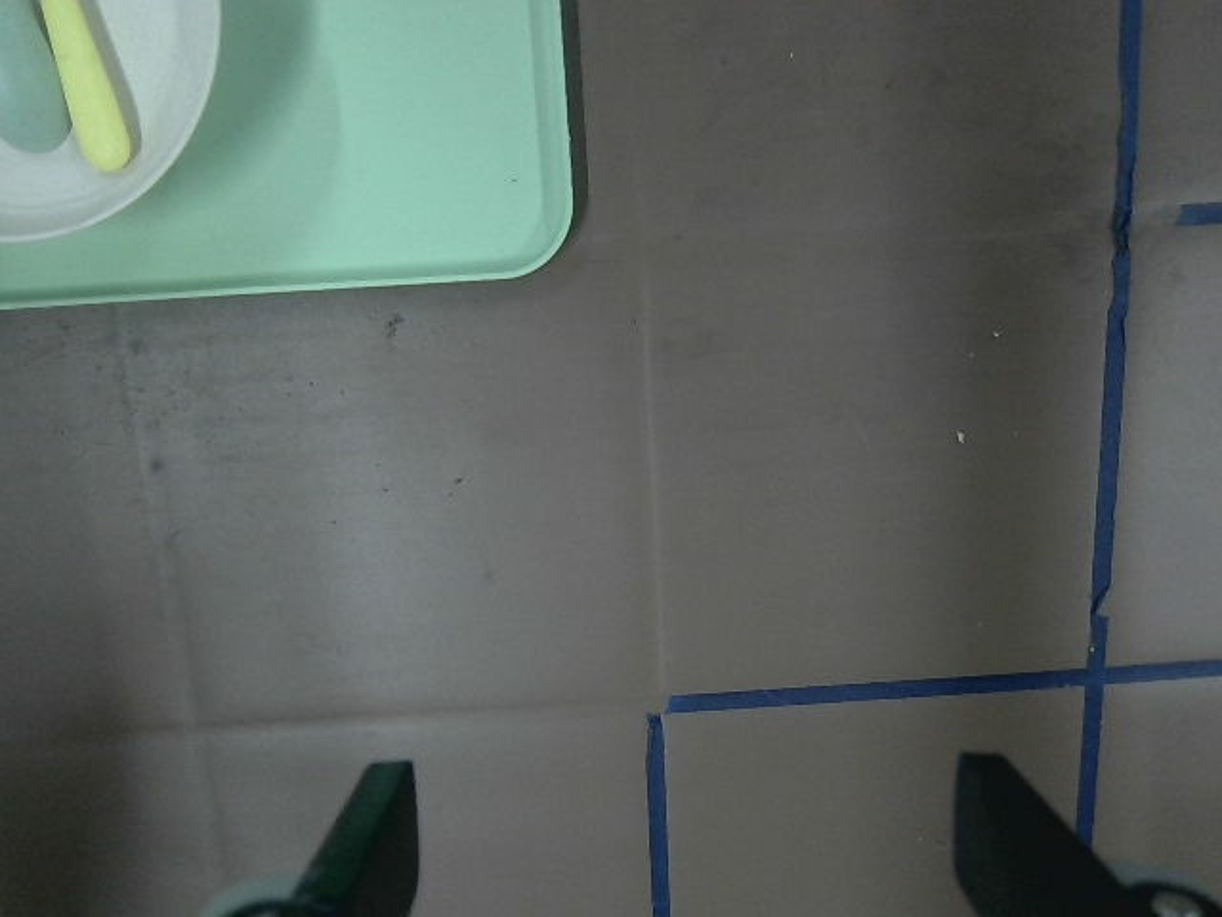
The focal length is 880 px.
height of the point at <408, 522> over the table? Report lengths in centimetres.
0
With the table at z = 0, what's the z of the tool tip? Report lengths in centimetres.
29
